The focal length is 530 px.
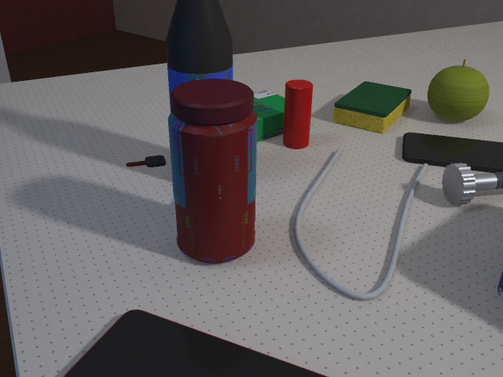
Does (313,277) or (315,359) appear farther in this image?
(313,277)

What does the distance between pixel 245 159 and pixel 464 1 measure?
2.568 m

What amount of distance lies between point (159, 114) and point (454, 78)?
14.57 inches

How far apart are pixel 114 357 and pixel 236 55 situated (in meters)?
0.702

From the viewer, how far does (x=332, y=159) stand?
0.563m

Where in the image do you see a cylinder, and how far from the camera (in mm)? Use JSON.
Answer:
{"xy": [297, 114], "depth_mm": 576}

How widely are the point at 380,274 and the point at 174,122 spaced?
0.192m

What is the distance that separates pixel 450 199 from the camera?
0.495m

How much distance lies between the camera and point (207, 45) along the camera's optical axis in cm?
44.9

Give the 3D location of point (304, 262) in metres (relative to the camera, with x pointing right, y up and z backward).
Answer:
(0.042, -0.058, -0.416)

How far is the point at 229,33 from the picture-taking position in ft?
1.529

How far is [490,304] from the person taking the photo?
0.376 m

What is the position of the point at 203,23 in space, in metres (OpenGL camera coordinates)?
(-0.041, 0.140, -0.445)

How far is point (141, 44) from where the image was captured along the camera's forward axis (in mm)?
3889

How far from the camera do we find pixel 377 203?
495 mm

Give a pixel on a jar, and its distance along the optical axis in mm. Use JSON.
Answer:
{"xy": [214, 168], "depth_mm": 365}

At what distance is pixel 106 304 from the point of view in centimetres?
37.2

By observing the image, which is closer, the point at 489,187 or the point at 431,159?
the point at 489,187

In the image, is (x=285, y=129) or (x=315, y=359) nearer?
(x=315, y=359)
